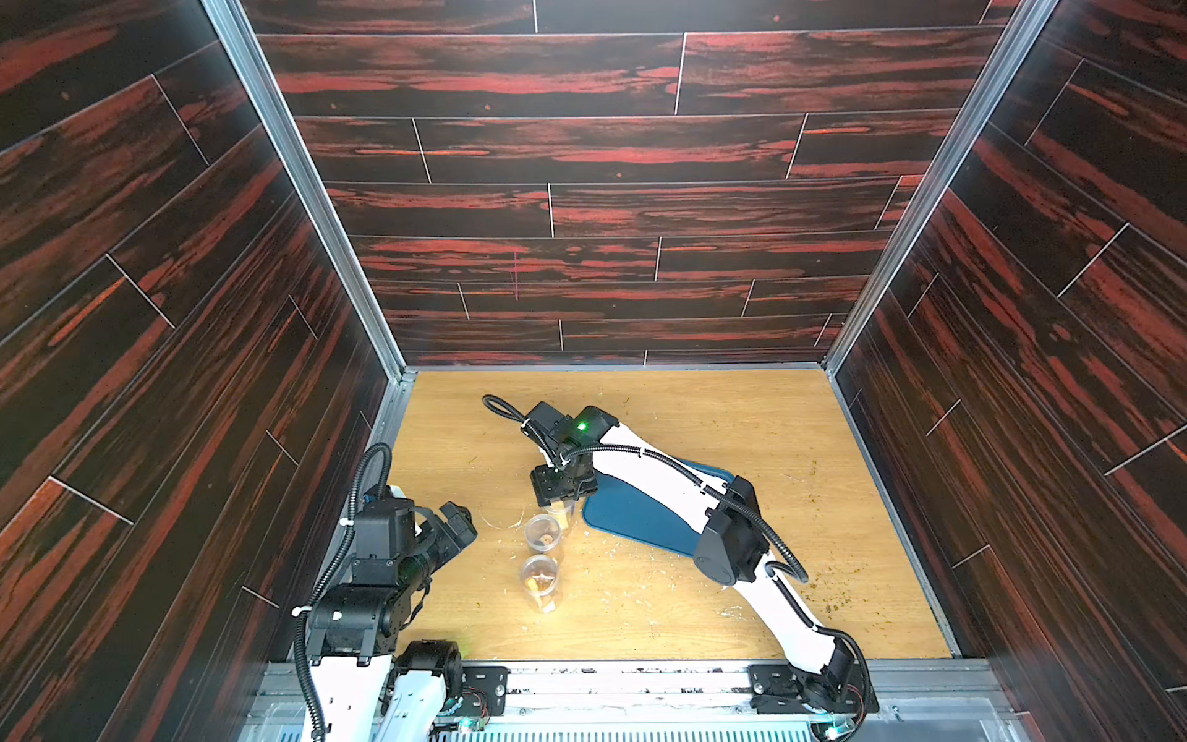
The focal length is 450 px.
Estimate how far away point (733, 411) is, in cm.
113.6
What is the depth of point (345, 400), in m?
1.018
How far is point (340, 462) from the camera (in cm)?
100.3
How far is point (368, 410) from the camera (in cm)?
112.8
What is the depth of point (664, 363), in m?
1.238
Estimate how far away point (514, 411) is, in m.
0.710
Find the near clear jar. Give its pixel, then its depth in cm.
(540, 574), 79.1 cm
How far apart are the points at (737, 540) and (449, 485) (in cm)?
66.6
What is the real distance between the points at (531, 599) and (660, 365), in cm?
70.0
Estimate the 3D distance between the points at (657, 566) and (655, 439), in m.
0.305
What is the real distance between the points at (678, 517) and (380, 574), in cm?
36.8
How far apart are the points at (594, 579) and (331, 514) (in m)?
0.579
